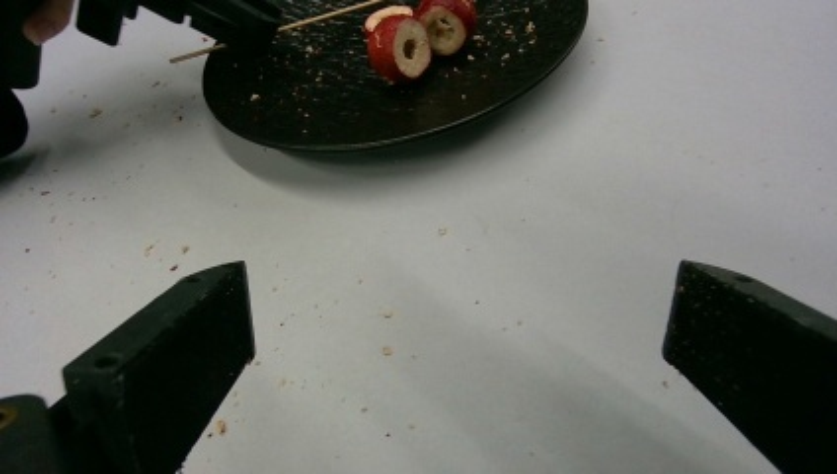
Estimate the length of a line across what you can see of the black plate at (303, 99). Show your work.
True size: about 17.7 cm
Opposite edges: (211, 110), (579, 37)
Apparent size = sqrt((579 - 211)^2 + (110 - 37)^2) = 375 px
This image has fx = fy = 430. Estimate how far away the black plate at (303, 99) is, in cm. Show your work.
Depth = focal length * true size / apparent size = 430 * 17.7 / 375 = 20.3 cm
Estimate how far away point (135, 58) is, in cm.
31.6
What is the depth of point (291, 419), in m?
0.135
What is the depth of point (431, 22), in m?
0.211
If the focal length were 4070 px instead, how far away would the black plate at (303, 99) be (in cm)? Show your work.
Depth = focal length * true size / apparent size = 4070 * 17.7 / 375 = 192.1 cm
